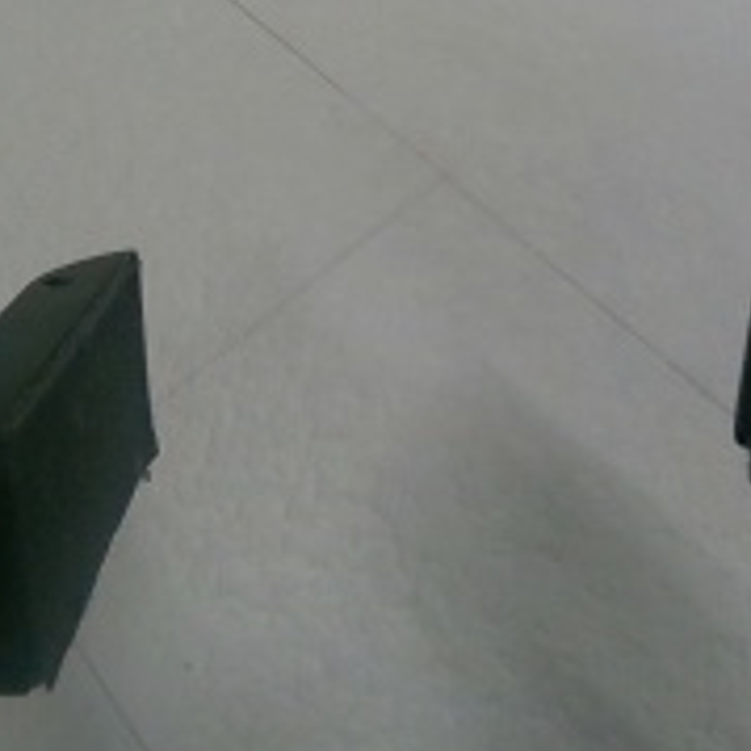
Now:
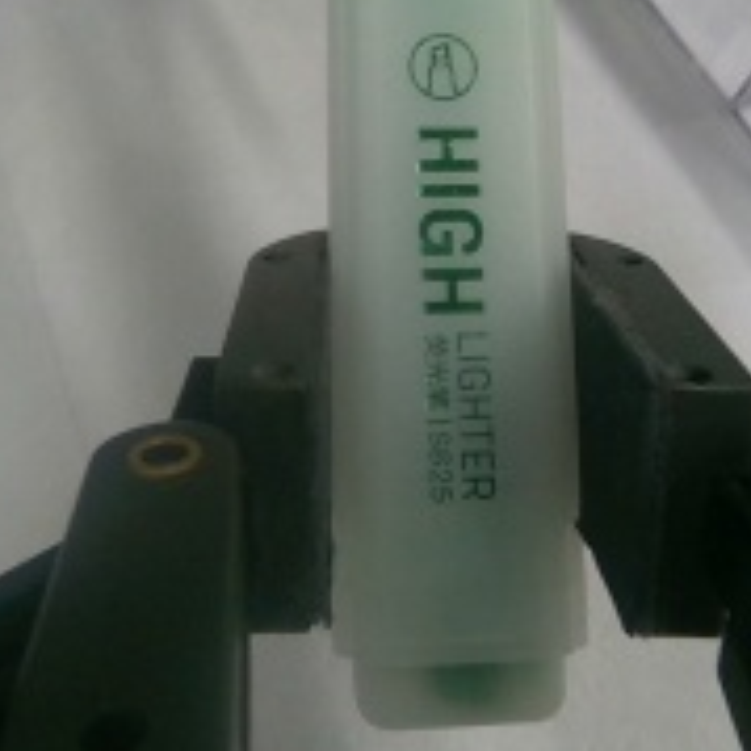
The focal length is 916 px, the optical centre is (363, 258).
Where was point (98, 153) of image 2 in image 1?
out of view
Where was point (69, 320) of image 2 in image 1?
out of view
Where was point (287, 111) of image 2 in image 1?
out of view
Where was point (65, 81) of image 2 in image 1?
out of view
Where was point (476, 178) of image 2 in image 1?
out of view
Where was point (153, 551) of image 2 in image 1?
on the gripper
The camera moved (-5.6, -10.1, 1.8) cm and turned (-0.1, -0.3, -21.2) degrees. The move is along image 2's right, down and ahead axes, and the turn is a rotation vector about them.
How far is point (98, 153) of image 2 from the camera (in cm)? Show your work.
In image 1: out of view, so can't triangulate
Depth ≈ 18.9 cm
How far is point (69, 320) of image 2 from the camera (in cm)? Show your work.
In image 1: out of view, so can't triangulate
Depth ≈ 17.0 cm
